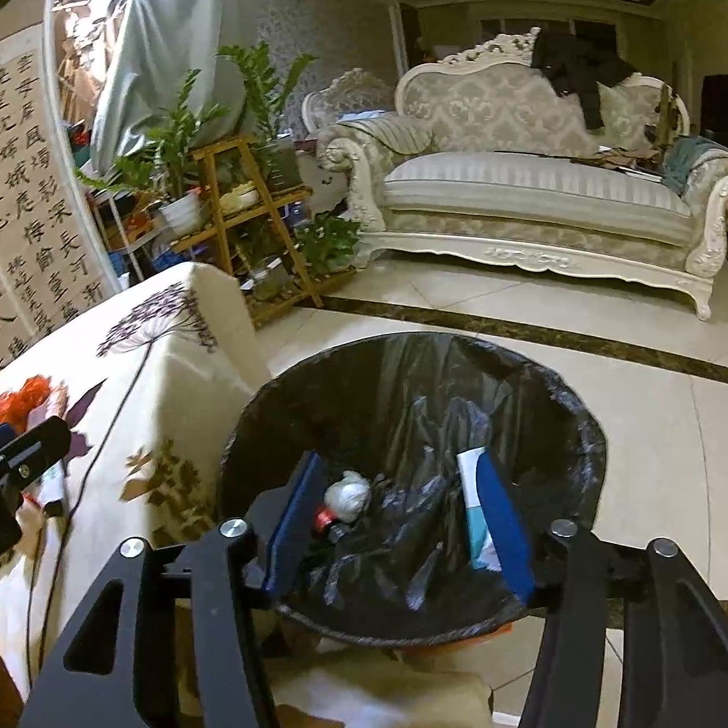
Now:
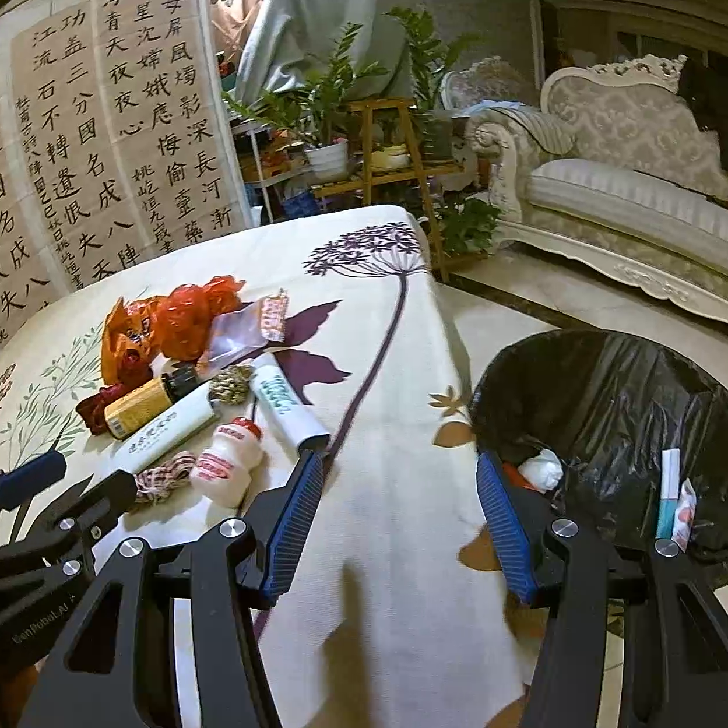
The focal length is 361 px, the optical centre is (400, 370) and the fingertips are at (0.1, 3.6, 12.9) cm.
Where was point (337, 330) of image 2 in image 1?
[96, 408]
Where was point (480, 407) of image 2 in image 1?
[239, 449]
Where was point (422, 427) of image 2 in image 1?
[117, 486]
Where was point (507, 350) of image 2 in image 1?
[268, 386]
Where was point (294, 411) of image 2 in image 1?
[50, 484]
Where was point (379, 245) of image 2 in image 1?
[150, 314]
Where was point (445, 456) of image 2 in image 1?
[123, 508]
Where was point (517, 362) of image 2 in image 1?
[285, 395]
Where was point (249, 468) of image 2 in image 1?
[36, 529]
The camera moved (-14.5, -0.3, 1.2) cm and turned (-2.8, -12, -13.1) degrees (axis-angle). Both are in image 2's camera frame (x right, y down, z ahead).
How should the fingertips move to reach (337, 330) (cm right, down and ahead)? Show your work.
In image 1: (96, 408)
Lens distortion: too large to triangulate
Depth ≈ 23.4 cm
Right of the camera = (x − centre x) × depth / focal length = (337 − 400) × 23.4 / 361 = -4.1 cm
Down from the camera = (y − centre y) × depth / focal length = (330 − 370) × 23.4 / 361 = -2.6 cm
Offset = (right, down, depth) − fingertips = (-4.1, -2.6, 23.4) − (0.1, 3.6, 12.9) = (-4.2, -6.2, 10.5) cm
If I closed now, would that point be between the fingertips? no
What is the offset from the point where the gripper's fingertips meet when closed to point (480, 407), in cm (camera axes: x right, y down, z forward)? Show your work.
In image 1: (239, 449)
Lens distortion: too large to triangulate
Depth ≈ 27.5 cm
Right of the camera = (x − centre x) × depth / focal length = (480 − 400) × 27.5 / 361 = 6.1 cm
Down from the camera = (y − centre y) × depth / focal length = (407 − 370) × 27.5 / 361 = 2.8 cm
Offset = (right, down, depth) − fingertips = (6.1, 2.8, 27.5) − (0.1, 3.6, 12.9) = (6.0, -0.8, 14.6) cm
If I closed now, would that point be between the fingertips? no
